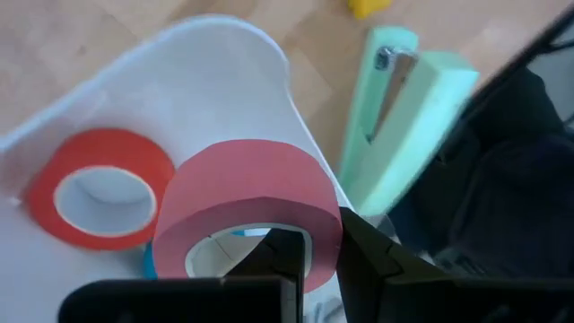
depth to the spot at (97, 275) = 16.2 centimetres
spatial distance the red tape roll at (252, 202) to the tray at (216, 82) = 9.4 centimetres
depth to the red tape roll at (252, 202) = 7.3 centimetres
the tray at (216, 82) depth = 14.6 centimetres
